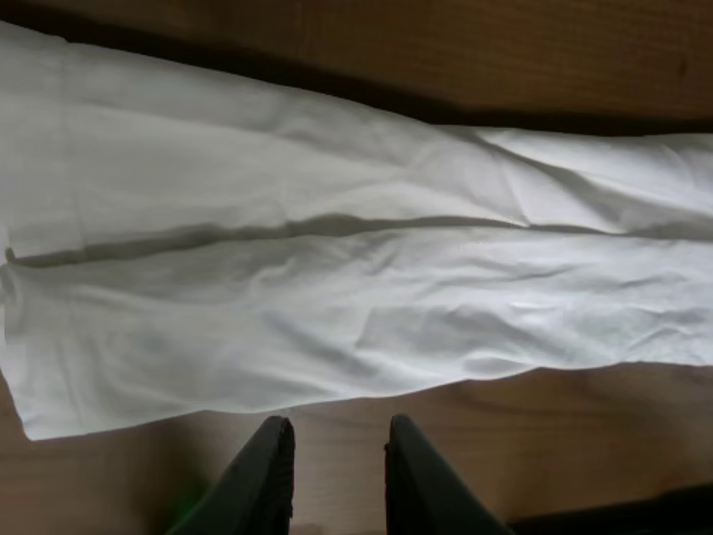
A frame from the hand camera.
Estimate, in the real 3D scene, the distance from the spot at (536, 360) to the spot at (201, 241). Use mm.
197 mm
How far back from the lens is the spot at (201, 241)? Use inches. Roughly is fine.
7 in
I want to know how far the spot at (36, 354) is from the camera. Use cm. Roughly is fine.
19 cm
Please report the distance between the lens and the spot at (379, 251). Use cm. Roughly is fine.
20 cm
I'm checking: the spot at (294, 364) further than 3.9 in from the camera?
yes
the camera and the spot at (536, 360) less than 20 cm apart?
no
